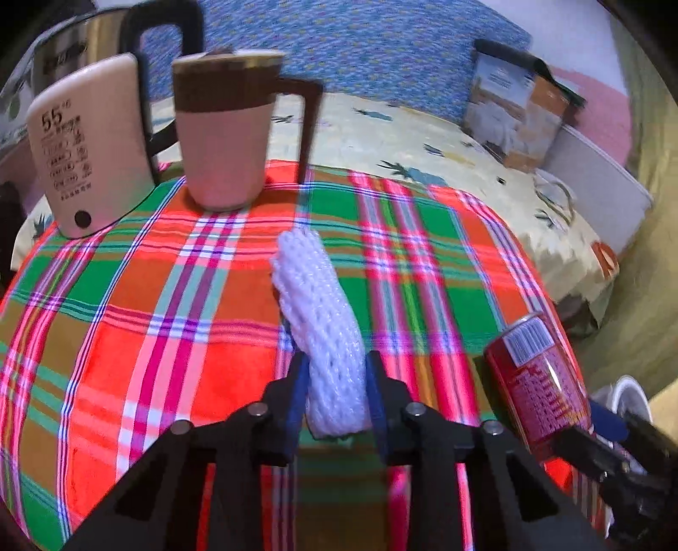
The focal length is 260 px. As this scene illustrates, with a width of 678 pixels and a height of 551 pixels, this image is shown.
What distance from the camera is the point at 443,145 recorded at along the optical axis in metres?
0.762

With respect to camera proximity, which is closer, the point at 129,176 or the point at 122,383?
the point at 122,383

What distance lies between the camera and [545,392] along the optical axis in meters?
0.098

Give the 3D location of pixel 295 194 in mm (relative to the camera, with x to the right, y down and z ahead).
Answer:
(-37, -90, 227)

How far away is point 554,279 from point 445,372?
0.659m

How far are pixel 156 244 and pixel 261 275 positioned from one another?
0.093 meters

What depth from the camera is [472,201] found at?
12.02 inches

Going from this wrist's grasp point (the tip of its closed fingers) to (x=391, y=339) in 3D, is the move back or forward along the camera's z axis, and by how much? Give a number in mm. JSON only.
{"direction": "forward", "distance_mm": 21}

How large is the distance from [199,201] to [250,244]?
2.81 inches

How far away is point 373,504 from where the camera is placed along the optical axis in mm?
92

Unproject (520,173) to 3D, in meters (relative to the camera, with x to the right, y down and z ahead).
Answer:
(0.799, -0.515, 0.835)

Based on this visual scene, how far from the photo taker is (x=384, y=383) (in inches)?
3.72

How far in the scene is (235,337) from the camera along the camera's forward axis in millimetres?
135

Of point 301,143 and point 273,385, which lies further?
point 301,143

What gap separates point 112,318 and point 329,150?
0.524 m

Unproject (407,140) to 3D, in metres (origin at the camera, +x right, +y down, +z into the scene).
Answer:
(0.221, -0.469, 0.687)

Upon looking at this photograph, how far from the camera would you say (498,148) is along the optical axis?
2.871ft

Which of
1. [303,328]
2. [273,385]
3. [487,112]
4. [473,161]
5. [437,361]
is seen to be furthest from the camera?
[487,112]

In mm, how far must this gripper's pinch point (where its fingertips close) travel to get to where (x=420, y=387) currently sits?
52

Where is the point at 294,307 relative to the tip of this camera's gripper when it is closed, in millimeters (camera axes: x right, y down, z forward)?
(-21, -27, 2)

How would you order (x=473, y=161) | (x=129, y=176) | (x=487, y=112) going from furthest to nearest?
(x=487, y=112), (x=473, y=161), (x=129, y=176)

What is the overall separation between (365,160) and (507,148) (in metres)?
0.823

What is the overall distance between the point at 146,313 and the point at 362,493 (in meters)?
0.156

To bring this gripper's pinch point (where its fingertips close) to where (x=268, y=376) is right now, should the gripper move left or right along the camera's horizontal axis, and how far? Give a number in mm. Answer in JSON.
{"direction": "left", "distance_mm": 34}

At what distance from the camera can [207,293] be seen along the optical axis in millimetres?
149

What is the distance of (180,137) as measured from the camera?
147mm

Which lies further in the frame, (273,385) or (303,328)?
(303,328)
